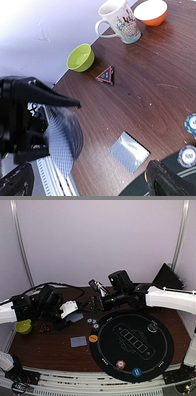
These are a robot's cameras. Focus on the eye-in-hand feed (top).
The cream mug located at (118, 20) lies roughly 15in from the fingertips.
